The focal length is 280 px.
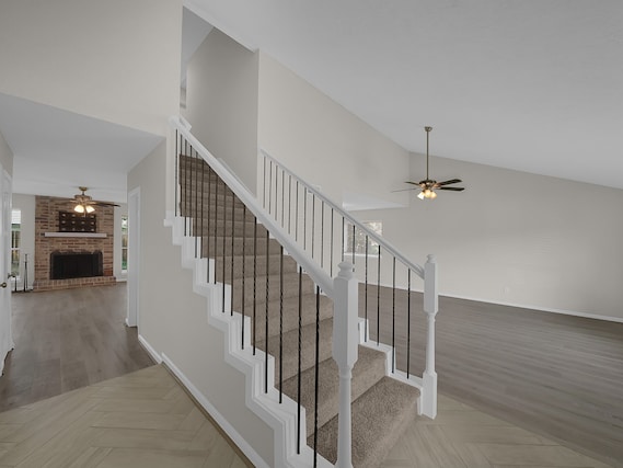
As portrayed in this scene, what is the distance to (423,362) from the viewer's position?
3.02 meters

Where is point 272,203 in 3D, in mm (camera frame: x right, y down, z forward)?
(-497, -389, 3603)

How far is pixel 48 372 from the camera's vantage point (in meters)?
2.62

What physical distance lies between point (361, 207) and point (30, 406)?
6.68 metres

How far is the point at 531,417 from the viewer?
216 centimetres

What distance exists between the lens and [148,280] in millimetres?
3059

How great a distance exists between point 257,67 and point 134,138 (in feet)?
5.59

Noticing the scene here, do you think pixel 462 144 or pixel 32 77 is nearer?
pixel 32 77

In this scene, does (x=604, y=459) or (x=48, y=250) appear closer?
(x=604, y=459)

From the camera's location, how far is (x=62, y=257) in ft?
23.6

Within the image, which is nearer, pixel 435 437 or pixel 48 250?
pixel 435 437

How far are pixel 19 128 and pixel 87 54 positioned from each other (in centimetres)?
94

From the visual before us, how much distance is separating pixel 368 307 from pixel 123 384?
4022mm

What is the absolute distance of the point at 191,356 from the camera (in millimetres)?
2238

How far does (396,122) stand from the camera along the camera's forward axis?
469 cm

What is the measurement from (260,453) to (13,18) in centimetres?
322

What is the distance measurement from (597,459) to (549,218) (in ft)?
16.3

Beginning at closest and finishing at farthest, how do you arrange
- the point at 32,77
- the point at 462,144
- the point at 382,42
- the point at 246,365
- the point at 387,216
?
the point at 246,365
the point at 32,77
the point at 382,42
the point at 462,144
the point at 387,216

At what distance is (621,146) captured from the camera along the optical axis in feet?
10.2

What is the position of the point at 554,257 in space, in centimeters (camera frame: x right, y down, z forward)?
(467, 44, 542)

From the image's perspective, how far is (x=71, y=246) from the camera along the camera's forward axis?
7.36m

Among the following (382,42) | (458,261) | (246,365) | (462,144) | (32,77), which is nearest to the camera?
(246,365)

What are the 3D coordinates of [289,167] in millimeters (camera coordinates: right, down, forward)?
(-291, -893, 3804)
